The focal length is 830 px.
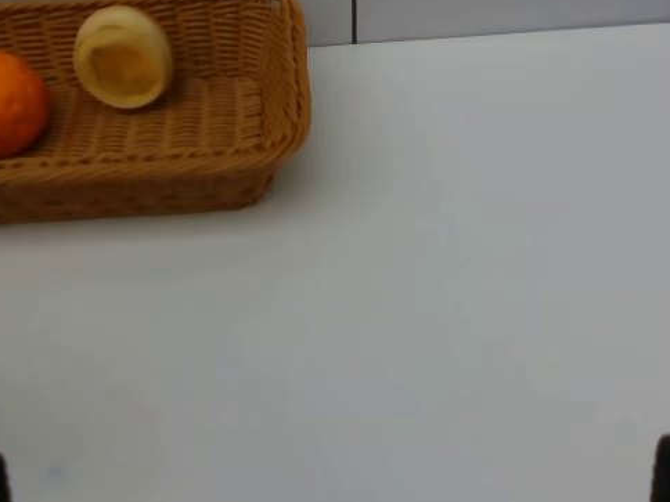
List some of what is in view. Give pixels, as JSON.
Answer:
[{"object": "tan basket", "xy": [262, 130]}]

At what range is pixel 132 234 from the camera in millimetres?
523

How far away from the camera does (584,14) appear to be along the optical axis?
67.1cm

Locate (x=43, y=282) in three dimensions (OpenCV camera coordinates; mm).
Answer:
(-175, 19, 496)

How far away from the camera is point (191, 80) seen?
25.01 inches

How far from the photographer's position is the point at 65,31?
60.6cm

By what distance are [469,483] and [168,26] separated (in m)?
0.392

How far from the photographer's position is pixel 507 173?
0.553 m

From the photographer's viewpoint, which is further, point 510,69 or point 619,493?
point 510,69

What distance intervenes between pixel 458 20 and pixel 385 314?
29.9cm

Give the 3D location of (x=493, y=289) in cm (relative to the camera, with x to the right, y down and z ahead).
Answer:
(9.1, 2.2, 48.5)

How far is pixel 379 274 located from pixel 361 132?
13.5 cm

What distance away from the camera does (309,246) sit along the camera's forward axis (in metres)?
0.512

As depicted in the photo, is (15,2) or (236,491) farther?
(15,2)

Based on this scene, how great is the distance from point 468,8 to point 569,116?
131mm

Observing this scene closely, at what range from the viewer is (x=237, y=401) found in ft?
1.428

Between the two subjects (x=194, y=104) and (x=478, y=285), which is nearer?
(x=478, y=285)

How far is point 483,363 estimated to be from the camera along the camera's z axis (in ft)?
1.474
